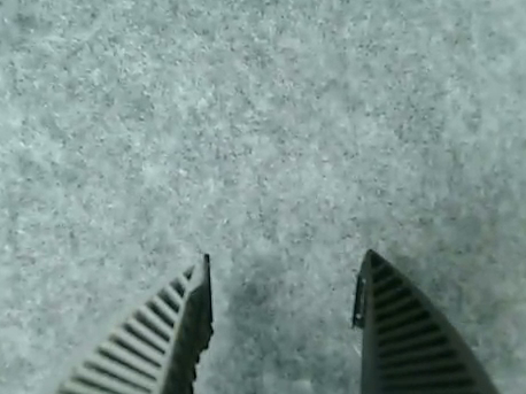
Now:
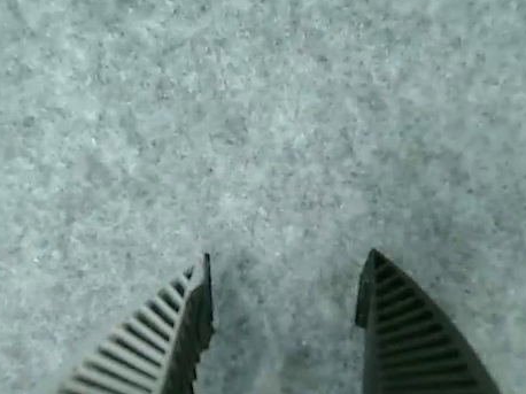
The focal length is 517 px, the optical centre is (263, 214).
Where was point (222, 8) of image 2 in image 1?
[109, 11]
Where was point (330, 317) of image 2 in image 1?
[267, 253]
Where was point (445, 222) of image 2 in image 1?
[351, 147]
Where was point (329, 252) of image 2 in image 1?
[252, 195]
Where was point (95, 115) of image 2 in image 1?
[19, 121]
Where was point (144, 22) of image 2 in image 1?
[46, 38]
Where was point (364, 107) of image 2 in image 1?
[253, 64]
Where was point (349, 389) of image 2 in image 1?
[302, 315]
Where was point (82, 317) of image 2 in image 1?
[41, 299]
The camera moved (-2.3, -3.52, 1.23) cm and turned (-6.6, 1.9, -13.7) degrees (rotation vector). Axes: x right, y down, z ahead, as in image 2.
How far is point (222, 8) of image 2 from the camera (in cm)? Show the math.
Match in image 1: (109, 11)
Lens distortion: small
Without the rotation = (109, 11) rotated by (6.6, -1.9, 13.7) degrees = (144, -99)
Shift in y = -99 - 8 = -107 px
Pixels from centre = -99 - 214 = -313 px
Depth = (focal length · move down - pixels from centre · move ahead) / shift = (517 · (-3.52) - (-313) · 1.23) / (-107) = (-1819.84 - (-384.99)) / (-107) = -1434.85 / (-107) = 13.4 cm
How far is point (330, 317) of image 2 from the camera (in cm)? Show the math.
Match in image 1: (267, 253)
Lens distortion: small
Without the rotation = (267, 253) rotated by (6.6, -1.9, 13.7) degrees = (248, 192)
Shift in y = 192 - 317 = -125 px
Pixels from centre = 192 - 214 = -22 px
Depth = (focal length · move down - pixels from centre · move ahead) / shift = (517 · (-3.52) - (-22) · 1.23) / (-125) = (-1819.84 - (-27.06)) / (-125) = -1792.78 / (-125) = 14.3 cm
